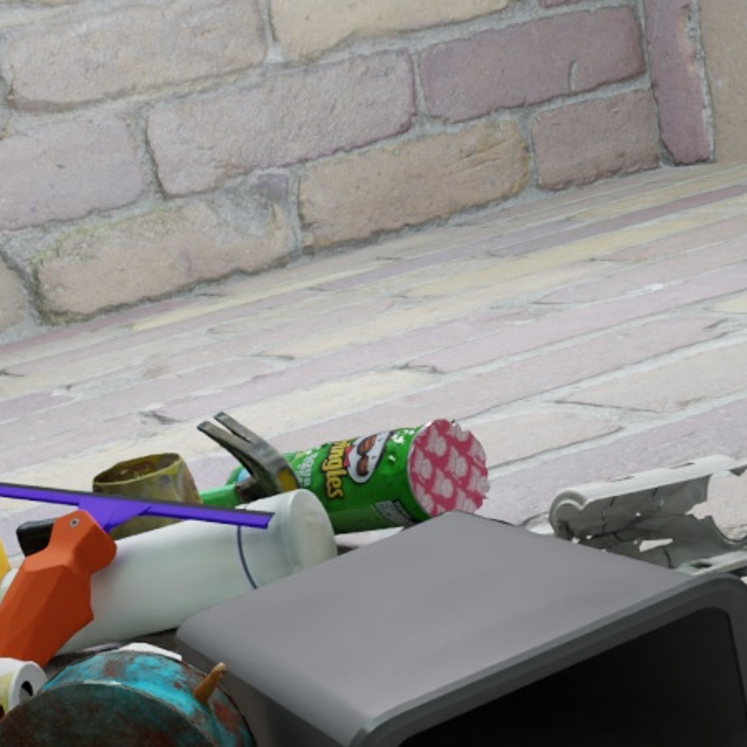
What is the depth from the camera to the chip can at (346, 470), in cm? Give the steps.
Edge pixels: (204, 503), (482, 445)
Physical span across the line of sight ≈ 20.6 cm
Span in pixels = √((482 − 204)² + (503 − 445)²) = 284 px
Focal length ≈ 1520 px
Depth = focal length × physical span / span in pixels = 1520 × 20.6 / 284 = 110.3 cm
